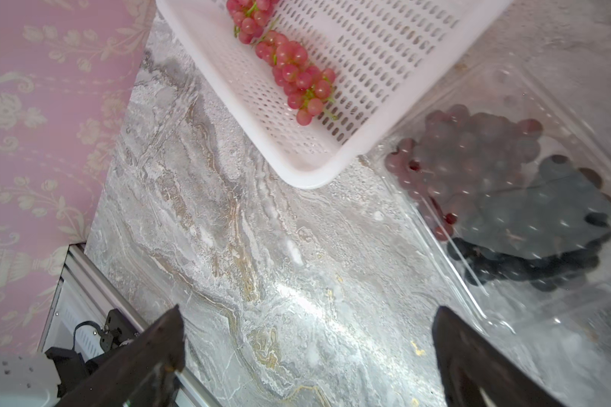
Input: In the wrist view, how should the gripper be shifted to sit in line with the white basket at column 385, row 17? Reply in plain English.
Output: The sideways and vertical offset from the gripper's axis to the white basket at column 385, row 17 is 0.094 m right and 0.112 m up.
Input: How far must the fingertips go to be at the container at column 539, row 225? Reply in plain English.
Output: The gap between the jaw tips and the container at column 539, row 225 is about 0.189 m.
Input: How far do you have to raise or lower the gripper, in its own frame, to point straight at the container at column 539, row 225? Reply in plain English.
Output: The up/down move of the end effector in its own frame that lines it up with the container at column 539, row 225 is 0.021 m down.
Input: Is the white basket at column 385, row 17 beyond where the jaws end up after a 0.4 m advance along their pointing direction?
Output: No
